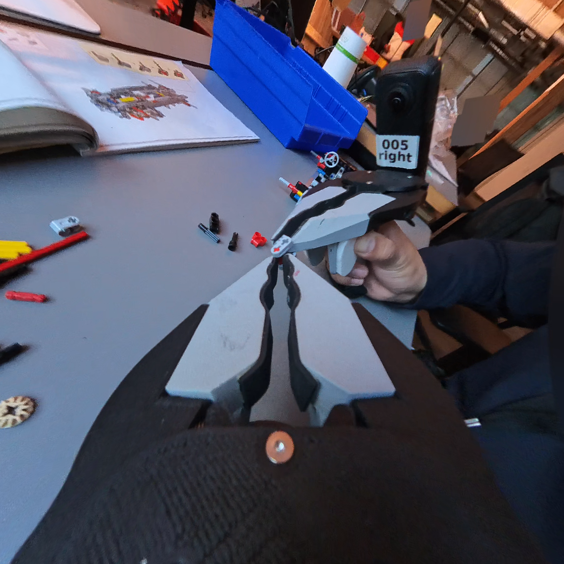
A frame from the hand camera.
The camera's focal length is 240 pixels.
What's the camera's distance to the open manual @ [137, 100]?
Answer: around 287 millimeters
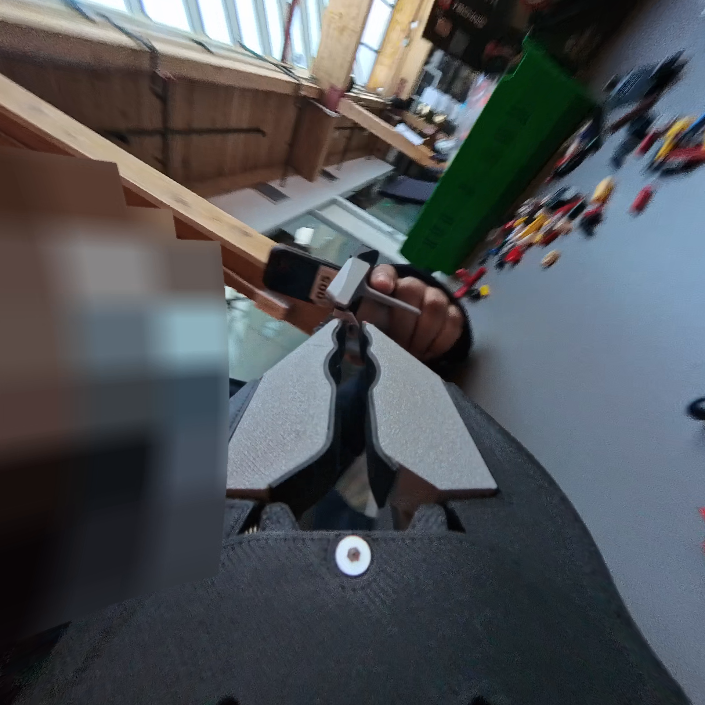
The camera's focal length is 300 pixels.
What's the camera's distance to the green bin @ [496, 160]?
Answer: around 380 millimeters
